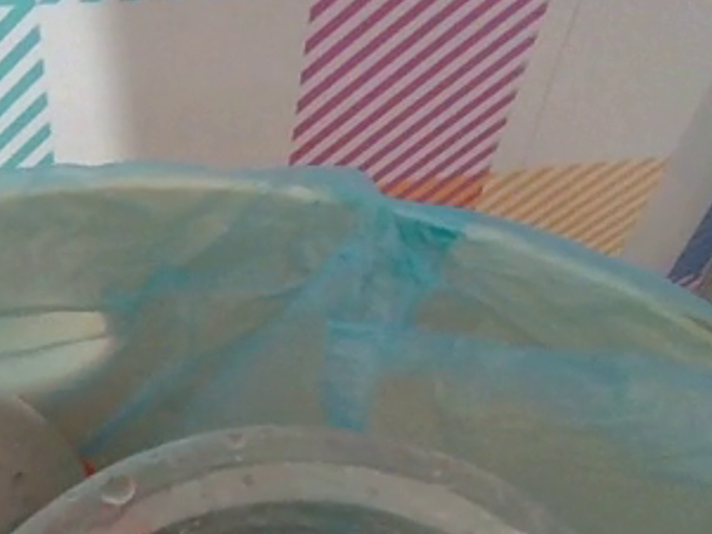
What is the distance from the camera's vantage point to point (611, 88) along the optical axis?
0.381m

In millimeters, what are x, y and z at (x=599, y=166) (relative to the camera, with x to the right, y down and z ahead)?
(104, -43, 416)

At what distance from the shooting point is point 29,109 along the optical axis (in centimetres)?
30.6

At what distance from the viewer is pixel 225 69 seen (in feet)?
1.047

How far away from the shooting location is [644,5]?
0.355 m

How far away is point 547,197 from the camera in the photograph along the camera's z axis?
0.420 metres

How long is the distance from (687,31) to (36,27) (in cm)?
24.0

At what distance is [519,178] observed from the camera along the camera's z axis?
40.5 cm

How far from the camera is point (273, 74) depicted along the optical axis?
327 mm

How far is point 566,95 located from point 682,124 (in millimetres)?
65

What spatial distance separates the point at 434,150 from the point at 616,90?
2.98 inches

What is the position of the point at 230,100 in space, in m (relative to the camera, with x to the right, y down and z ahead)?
(-0.044, -0.058, 0.329)

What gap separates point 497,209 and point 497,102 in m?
0.061

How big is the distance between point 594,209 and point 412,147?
109 mm

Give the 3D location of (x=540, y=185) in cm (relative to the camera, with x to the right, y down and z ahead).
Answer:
(7.9, -3.5, 41.3)

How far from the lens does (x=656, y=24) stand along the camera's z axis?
1.194 feet

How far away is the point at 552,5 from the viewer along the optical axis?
1.121ft
